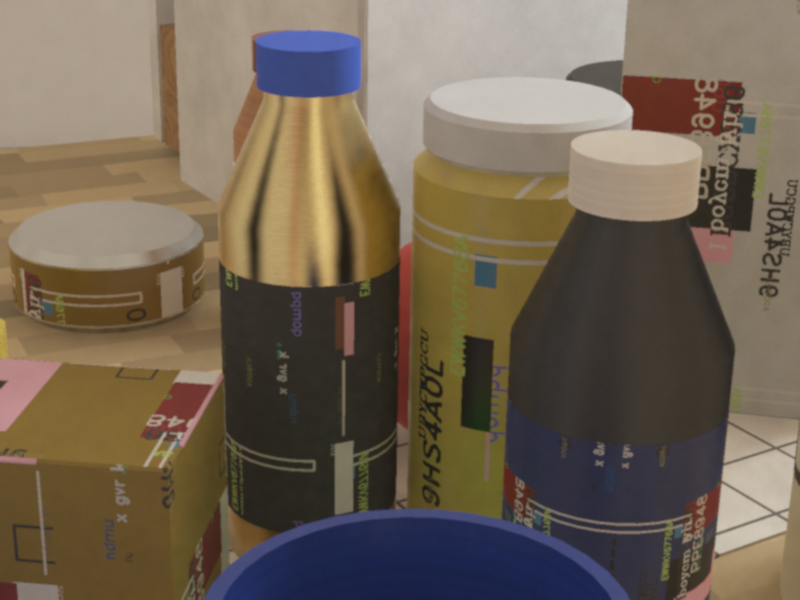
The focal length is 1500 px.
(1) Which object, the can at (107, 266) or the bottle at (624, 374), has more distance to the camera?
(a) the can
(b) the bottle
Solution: a
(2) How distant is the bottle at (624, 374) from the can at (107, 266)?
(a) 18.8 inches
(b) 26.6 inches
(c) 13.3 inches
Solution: c
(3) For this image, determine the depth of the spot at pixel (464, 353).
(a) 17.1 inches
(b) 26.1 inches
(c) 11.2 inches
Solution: a
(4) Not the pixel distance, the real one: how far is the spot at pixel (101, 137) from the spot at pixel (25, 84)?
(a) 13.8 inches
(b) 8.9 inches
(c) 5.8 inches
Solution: b
